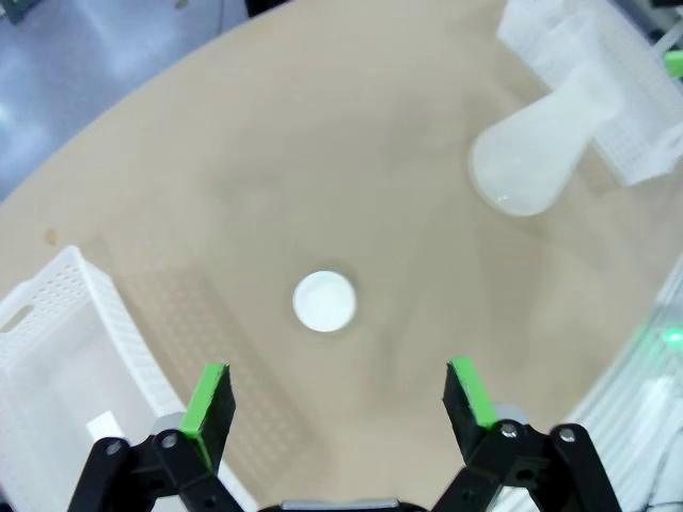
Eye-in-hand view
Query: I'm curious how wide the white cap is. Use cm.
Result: 5.7 centimeters.
